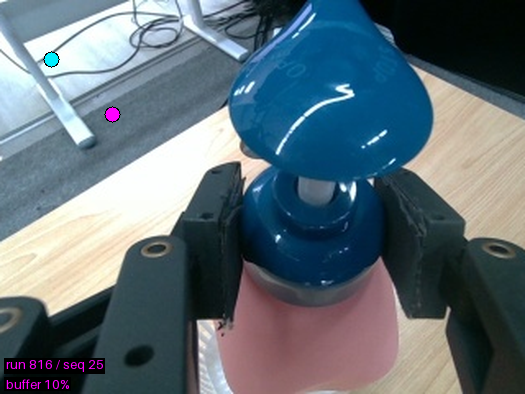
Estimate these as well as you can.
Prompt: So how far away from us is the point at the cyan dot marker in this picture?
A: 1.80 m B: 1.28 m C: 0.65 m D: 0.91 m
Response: A

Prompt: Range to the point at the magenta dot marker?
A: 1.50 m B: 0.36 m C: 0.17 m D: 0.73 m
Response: A

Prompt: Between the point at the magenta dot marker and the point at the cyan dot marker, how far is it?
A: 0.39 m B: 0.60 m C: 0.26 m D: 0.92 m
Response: B

